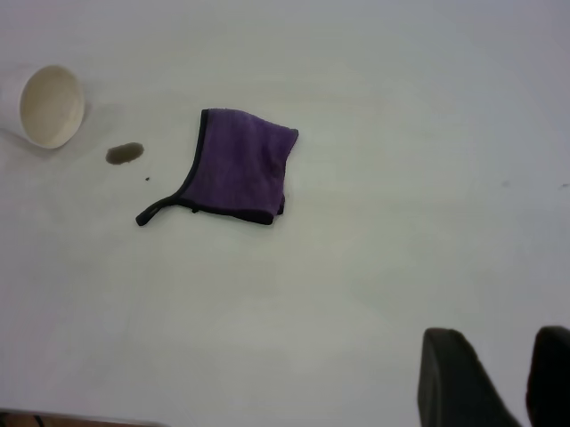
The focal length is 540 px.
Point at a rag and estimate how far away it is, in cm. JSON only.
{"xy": [241, 170], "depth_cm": 56.4}
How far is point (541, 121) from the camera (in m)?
0.59
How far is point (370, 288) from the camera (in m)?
0.50
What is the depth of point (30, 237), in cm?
54.5
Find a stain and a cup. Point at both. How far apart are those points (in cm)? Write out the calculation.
Stain: at (123, 154), depth ≈ 59.5 cm
Cup: at (49, 106), depth ≈ 61.2 cm
Gap across the image ≈ 10.3 cm
Depth gap = 61.2 − 59.5 = 1.7 cm
Distance = √(gap across the image² + depth gap²) = √(10.3² + 1.7²) = 10.4 cm
